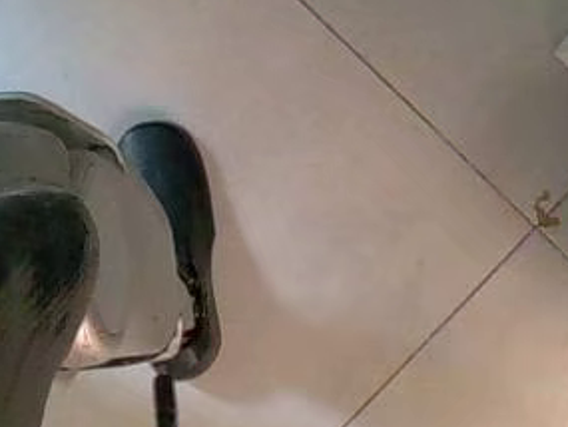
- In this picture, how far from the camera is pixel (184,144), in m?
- Approximately 0.594 meters.
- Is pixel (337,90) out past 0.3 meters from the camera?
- Yes
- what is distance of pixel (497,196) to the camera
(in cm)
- It's 62.6 centimeters away.
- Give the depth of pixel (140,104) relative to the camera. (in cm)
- I'd say 60.5 centimeters.
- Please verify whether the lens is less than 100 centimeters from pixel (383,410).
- Yes
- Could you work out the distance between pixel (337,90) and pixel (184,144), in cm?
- approx 12.3 centimeters
